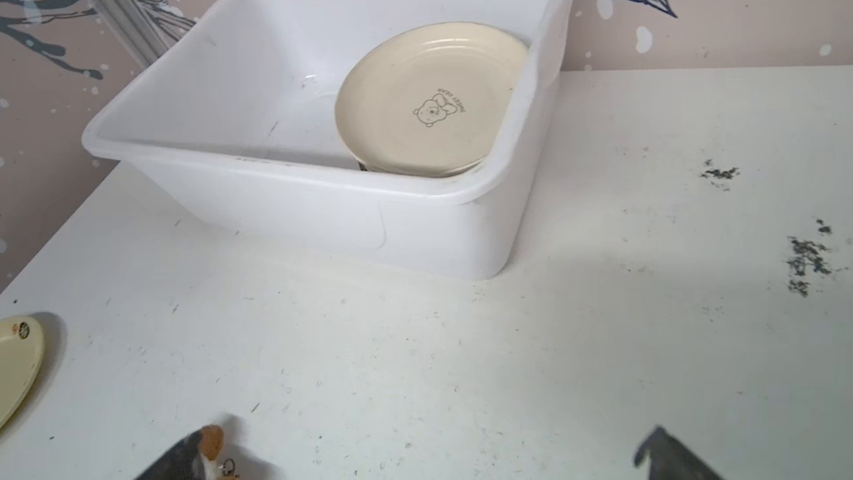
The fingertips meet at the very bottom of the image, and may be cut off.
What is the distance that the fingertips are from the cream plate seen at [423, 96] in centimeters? 39.2
